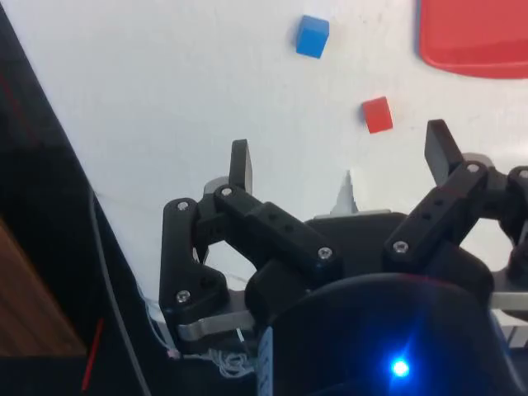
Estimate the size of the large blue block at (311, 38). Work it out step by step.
True size ≈ 4.0 cm
Edges: (307, 55), (317, 18)
Size in the image = √((317 - 307)² + (55 - 18)²) = 38 px
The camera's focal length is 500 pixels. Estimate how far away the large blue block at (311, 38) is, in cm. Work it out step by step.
Depth = focal length × true size / size in the image = 500 × 4.0 / 38 = 52.6 cm
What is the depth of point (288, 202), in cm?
73.7
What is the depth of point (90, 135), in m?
0.663
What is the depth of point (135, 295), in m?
1.288
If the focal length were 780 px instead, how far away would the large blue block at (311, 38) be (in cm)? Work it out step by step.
Depth = focal length × true size / size in the image = 780 × 4.0 / 38 = 82.1 cm
